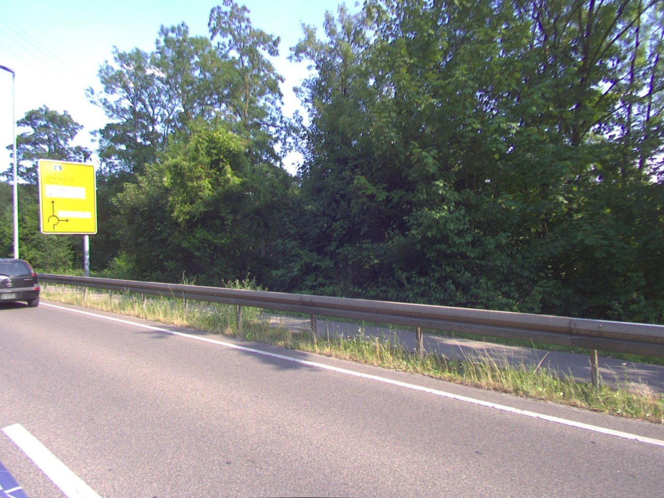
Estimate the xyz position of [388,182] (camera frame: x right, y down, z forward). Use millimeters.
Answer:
(1508, -1729, 11155)

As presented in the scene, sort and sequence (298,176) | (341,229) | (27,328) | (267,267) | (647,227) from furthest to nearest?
(298,176) → (267,267) → (341,229) → (27,328) → (647,227)

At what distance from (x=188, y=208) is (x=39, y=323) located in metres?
5.90

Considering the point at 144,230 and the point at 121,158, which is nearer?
the point at 144,230

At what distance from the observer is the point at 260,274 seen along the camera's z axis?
55.1ft

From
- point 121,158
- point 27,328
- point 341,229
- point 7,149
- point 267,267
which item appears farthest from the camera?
point 7,149

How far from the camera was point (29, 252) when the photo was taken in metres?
32.0

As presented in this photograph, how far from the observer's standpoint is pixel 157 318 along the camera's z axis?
942 centimetres

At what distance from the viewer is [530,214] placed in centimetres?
837

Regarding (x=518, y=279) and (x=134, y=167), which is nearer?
(x=518, y=279)

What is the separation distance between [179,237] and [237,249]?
219cm

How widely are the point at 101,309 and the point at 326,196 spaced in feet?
23.9

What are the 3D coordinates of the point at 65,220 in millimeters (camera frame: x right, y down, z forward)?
(-12799, -1338, 19172)

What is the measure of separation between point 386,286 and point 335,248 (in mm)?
3228

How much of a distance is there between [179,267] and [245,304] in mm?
9378

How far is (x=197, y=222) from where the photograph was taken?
15.0 m

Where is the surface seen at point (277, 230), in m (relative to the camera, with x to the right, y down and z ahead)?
(-2.18, -0.72, 16.43)

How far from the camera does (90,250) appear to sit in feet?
122

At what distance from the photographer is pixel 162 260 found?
16.2 metres

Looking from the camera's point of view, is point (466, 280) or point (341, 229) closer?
point (466, 280)

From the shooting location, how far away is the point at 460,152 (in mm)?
9603

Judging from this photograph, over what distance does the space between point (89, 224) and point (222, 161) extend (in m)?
9.75

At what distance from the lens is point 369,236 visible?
11374 mm
